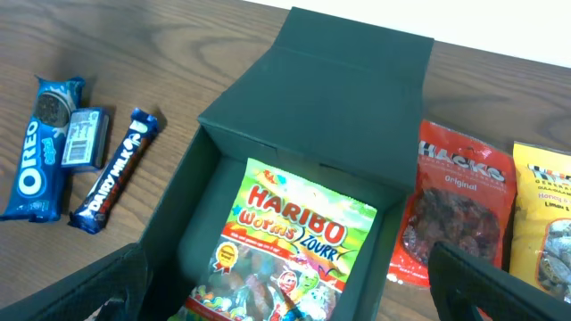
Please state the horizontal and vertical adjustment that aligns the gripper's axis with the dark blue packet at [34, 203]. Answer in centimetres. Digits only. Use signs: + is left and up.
[27.1, -10.2]
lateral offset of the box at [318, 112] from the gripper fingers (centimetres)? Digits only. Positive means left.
-3.4
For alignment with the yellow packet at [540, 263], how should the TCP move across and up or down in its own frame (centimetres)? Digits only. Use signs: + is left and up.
[-22.6, -11.8]
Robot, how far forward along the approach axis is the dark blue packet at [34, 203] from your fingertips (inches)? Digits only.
7.4
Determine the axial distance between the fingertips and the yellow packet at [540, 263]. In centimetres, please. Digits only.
12.2
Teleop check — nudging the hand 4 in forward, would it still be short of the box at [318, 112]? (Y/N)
Y
